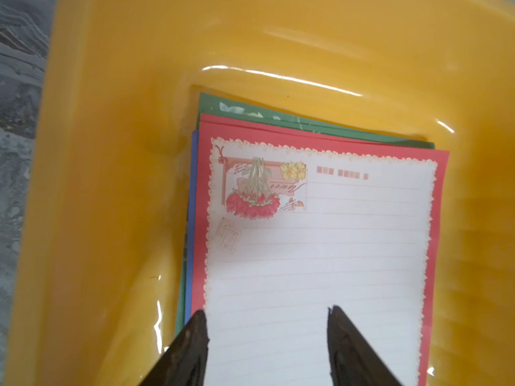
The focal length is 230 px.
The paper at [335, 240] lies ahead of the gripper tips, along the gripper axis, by 5 centimeters.
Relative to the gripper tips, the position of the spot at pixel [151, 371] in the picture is lower.
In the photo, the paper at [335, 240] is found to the right of the gripper.
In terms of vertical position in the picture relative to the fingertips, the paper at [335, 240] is further up.
